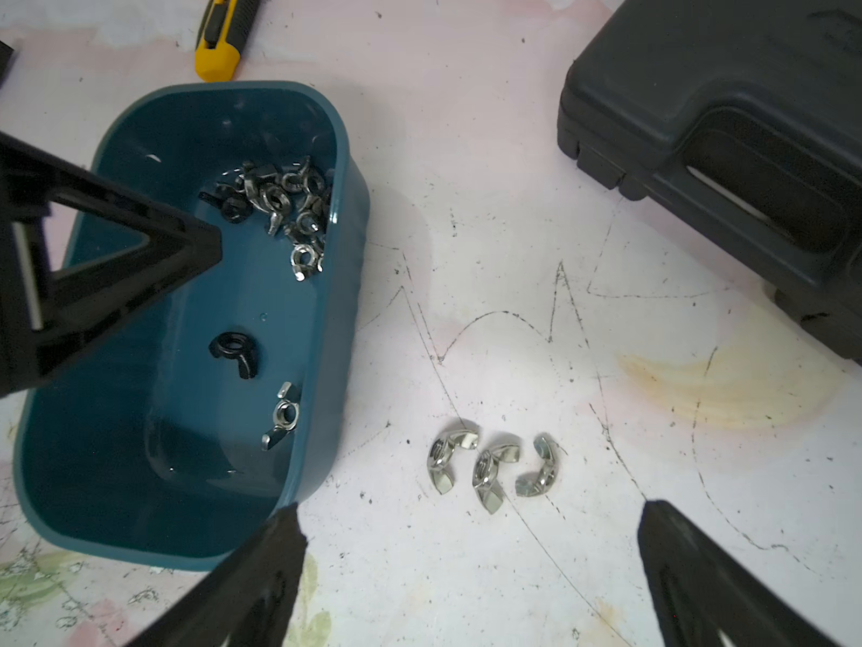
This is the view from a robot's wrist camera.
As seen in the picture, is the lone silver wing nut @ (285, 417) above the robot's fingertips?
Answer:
yes
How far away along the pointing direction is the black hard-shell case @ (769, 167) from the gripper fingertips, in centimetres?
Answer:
roughly 14.4 centimetres
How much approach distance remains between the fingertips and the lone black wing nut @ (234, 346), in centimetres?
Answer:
roughly 15.1 centimetres
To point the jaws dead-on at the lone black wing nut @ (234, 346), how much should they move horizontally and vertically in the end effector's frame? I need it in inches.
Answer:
left by 6.5 inches, down by 1.6 inches
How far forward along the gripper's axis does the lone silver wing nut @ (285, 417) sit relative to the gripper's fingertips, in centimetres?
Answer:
roughly 12.5 centimetres
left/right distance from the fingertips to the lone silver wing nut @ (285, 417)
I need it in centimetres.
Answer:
left by 12.5 centimetres
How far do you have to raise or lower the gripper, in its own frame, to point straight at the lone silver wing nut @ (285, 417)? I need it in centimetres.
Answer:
down by 7.6 centimetres
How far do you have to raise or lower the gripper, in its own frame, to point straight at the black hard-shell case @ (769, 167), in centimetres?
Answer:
up by 6.8 centimetres
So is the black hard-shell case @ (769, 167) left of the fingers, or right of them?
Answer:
right
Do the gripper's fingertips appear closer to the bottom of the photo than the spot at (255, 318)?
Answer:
yes
